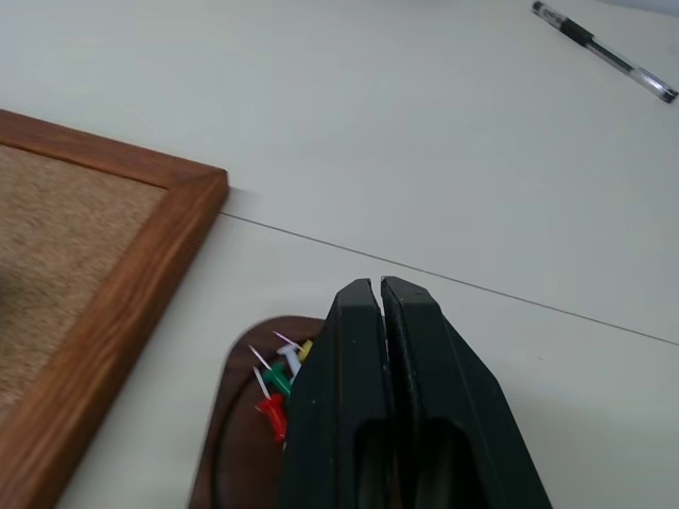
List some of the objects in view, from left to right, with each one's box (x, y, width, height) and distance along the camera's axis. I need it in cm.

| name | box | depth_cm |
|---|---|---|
| wood framed cork board | [0, 110, 228, 398] | 15.5 |
| brown wooden tray | [0, 110, 228, 398] | 11.1 |
| brown wooden tray | [189, 316, 135, 193] | 11.8 |
| green push pin | [249, 346, 42, 52] | 13.2 |
| red push pin | [253, 367, 35, 74] | 12.6 |
| white push pin | [274, 331, 27, 49] | 13.6 |
| black gel pen | [533, 1, 145, 102] | 36.3 |

